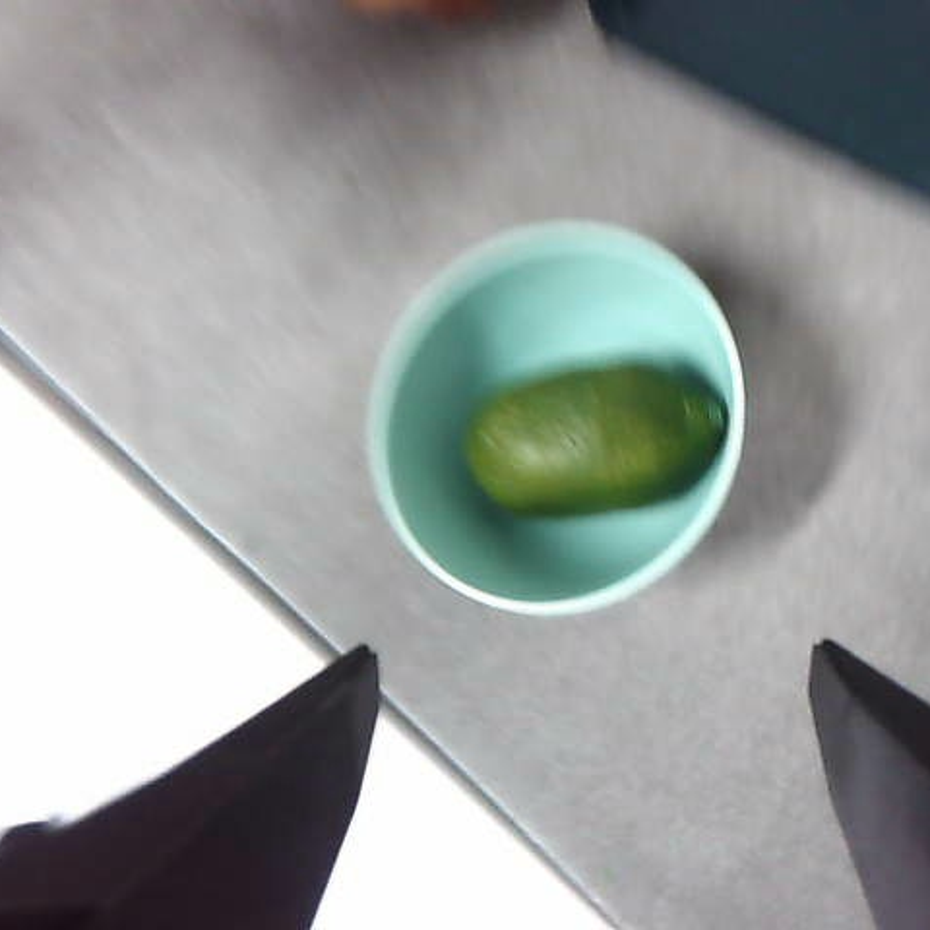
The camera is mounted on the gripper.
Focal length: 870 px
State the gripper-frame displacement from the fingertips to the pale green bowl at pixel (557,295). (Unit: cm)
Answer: 1.2 centimeters left; 1.7 centimeters up; 19.6 centimeters forward
